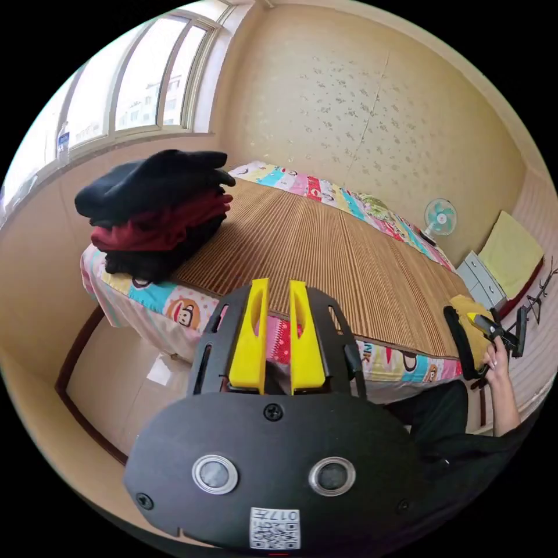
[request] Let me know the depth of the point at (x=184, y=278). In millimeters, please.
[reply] About 337 mm.
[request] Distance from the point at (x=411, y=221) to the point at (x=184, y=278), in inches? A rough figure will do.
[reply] About 87 in.
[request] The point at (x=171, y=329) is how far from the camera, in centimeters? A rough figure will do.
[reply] About 31 cm.
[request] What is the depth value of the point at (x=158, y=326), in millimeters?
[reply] About 322 mm.
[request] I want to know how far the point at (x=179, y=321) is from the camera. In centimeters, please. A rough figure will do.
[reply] About 29 cm.
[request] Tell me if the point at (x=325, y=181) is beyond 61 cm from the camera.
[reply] Yep.
